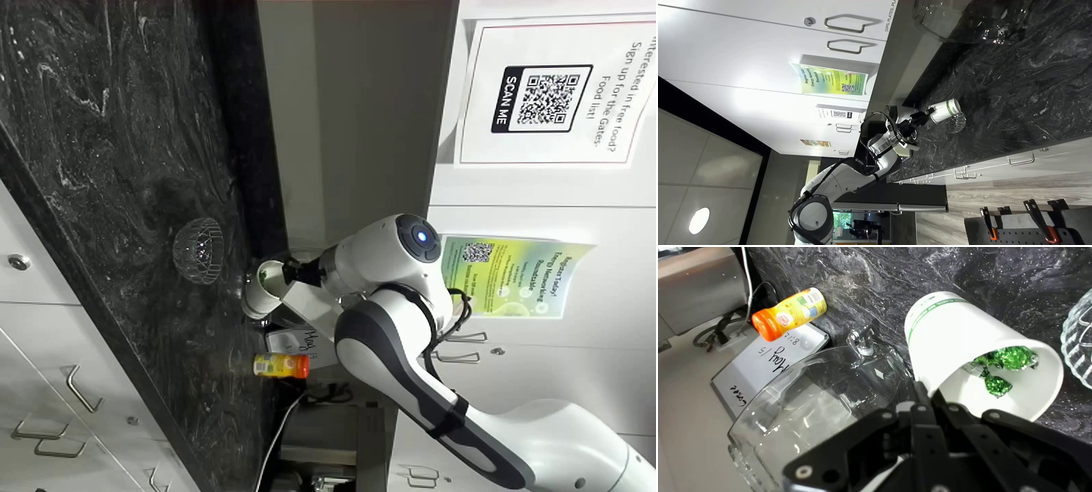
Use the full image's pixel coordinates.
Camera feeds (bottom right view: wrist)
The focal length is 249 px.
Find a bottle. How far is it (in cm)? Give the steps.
Position in the image: (794, 313)
Endpoints: (757, 330), (823, 296)
Size in the image = √((823 − 757)² + (330 − 296)²) = 74 px
True size ≈ 17.7 cm
Depth = focal length × true size ÷ size in the image = 249 × 17.7 ÷ 74 = 59.6 cm
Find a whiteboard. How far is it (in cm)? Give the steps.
Position in the image: (756, 366)
Endpoints: (720, 400), (811, 324)
Size in the image = √((811 − 720)² + (400 − 324)²) = 119 px
True size ≈ 37.4 cm
Depth = focal length × true size ÷ size in the image = 249 × 37.4 ÷ 119 = 78.3 cm
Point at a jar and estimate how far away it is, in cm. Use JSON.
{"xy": [794, 417], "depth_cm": 43.8}
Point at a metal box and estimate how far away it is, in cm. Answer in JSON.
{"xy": [701, 291], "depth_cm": 85.1}
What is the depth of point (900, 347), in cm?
50.5
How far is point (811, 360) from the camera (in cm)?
47.8
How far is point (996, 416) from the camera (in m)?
0.12
